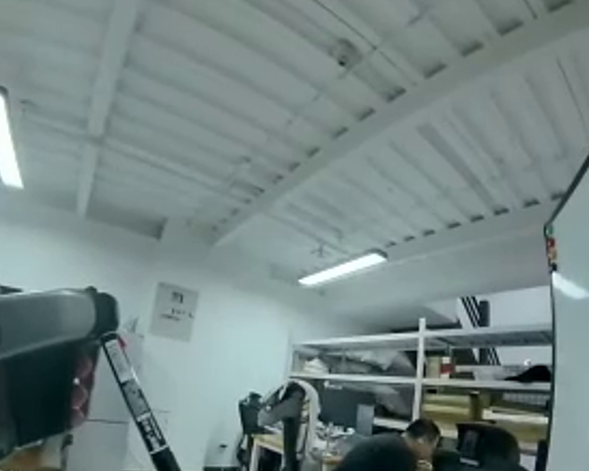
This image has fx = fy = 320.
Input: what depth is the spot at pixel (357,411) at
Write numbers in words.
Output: two hundred forty-five centimetres
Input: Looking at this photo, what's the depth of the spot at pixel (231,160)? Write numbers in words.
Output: two hundred sixty-eight centimetres
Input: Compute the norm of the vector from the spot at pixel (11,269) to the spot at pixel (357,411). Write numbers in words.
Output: three hundred fifty-four centimetres
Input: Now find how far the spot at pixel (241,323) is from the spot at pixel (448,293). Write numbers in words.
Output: two hundred thirty-five centimetres
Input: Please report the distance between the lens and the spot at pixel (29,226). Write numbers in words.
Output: two hundred seventy-six centimetres
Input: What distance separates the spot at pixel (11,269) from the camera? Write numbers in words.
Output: two hundred fifty-two centimetres
